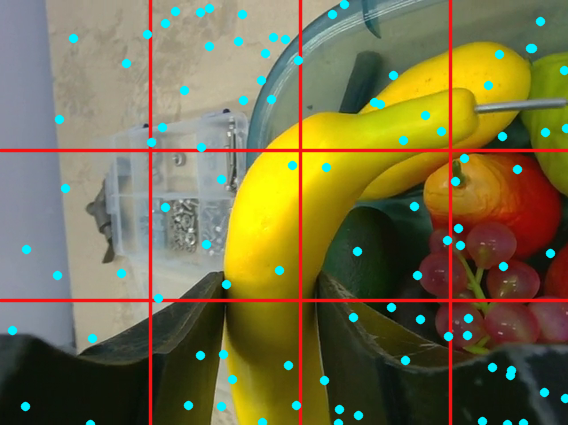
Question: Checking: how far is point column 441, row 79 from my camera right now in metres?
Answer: 0.179 m

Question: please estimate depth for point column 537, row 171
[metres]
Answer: 0.174 m

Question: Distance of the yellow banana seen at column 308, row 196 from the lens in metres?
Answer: 0.116 m

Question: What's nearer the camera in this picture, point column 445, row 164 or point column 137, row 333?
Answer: Point column 137, row 333

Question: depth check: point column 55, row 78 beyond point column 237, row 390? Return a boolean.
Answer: True

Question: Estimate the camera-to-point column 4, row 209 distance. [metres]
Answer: 0.582 m

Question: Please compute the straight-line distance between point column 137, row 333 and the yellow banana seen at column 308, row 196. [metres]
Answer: 0.060 m

